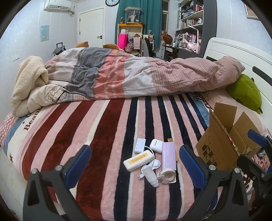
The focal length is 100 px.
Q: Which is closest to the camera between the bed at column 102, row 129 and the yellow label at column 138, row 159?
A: yellow label
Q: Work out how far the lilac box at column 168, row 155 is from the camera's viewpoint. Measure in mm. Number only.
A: 258
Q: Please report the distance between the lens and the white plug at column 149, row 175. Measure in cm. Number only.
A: 22.3
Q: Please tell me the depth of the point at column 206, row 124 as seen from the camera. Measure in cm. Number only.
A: 41.0
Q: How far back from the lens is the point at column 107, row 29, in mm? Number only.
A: 2087
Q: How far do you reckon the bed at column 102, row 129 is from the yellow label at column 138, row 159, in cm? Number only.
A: 17.4
